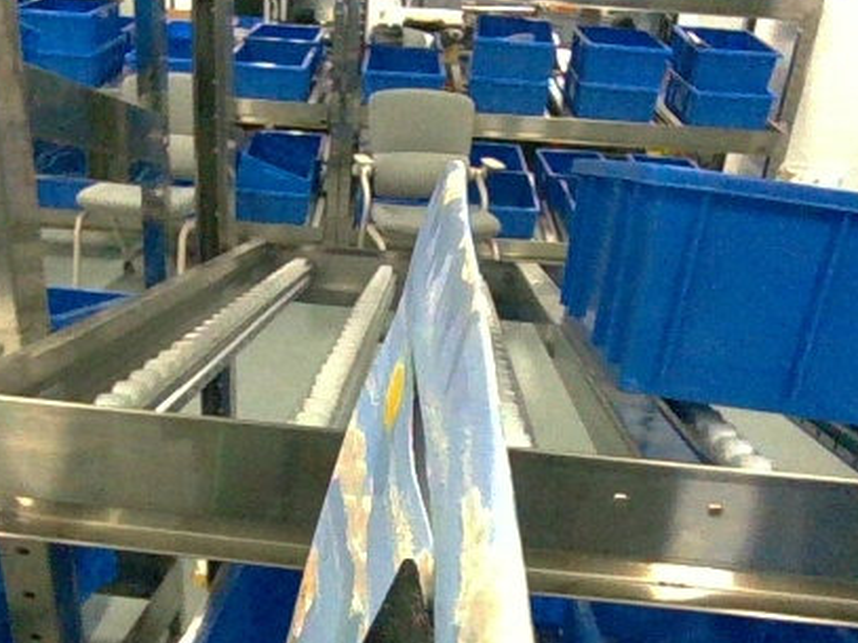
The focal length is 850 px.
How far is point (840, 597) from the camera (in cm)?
55.0
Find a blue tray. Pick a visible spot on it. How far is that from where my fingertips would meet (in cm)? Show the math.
Where the fingertips would meet: at (442, 583), depth ≈ 10.1 cm
Blue tray: at (730, 289), depth ≈ 63.3 cm
Forward = object depth - fingertip depth = 63.3 - 10.1 = 53.2 cm
Right of the fingertips ≈ 26.2 cm
Down from the fingertips ≈ -10.0 cm
Distance = √(forward² + right² + down²) = √(53.2² + 26.2² + (-10.0)²) = 60.1 cm
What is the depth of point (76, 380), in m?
0.702
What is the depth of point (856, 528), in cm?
53.0
